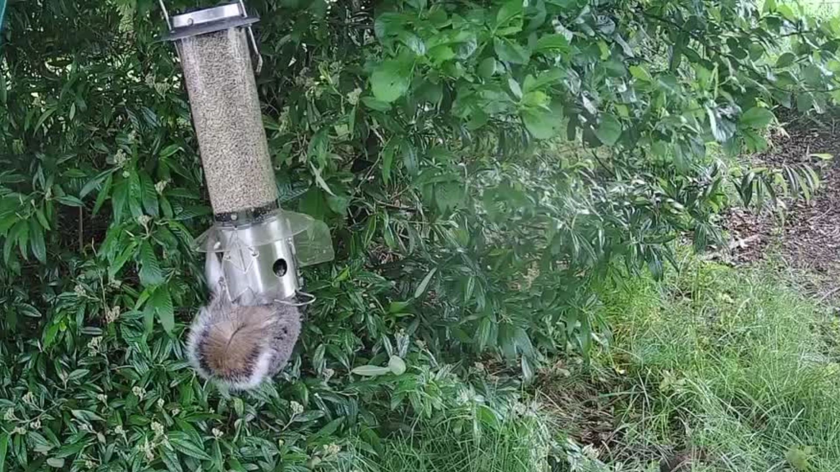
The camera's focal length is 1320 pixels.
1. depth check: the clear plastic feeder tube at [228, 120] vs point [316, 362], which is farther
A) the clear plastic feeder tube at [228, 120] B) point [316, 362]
B
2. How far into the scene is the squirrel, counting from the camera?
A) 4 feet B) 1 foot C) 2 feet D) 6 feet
D
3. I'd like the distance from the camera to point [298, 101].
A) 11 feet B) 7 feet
B
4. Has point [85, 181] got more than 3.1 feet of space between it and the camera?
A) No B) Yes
B
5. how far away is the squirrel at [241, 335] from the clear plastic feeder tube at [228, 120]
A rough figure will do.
1 foot
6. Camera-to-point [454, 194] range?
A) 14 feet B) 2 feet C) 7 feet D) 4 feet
C
